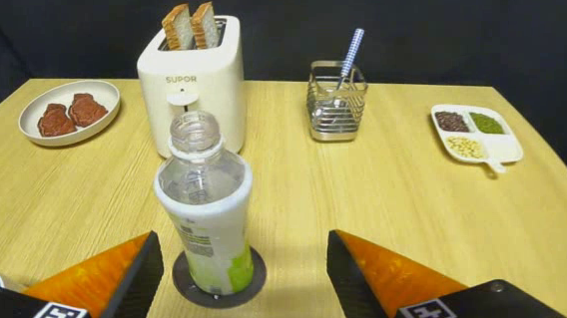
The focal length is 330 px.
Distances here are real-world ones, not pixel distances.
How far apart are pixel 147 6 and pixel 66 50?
276mm

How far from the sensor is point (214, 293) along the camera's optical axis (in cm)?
29.3

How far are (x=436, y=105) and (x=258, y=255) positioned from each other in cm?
46.6

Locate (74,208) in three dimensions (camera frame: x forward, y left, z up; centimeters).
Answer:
(35.9, 26.4, -8.6)

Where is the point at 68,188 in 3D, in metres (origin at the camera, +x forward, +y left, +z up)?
(0.383, 0.292, -0.061)

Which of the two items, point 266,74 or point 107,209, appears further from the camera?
point 266,74

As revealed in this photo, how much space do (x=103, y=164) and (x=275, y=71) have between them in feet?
1.308

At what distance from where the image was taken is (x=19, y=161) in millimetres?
410

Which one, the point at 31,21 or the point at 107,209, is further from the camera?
the point at 31,21

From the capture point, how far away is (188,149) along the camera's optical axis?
0.169 m

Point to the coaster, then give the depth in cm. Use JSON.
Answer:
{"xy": [221, 299], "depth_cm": 29.5}

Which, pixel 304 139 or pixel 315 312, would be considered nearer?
pixel 315 312

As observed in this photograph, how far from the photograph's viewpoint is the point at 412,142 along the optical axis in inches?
19.75

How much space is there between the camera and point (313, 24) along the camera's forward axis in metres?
0.568

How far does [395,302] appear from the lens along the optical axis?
9.5 cm

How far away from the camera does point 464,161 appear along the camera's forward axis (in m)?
0.457

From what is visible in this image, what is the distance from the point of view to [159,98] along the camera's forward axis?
1.154 feet

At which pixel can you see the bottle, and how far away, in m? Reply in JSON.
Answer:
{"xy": [207, 202], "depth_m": 0.175}

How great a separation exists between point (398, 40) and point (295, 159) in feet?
1.178
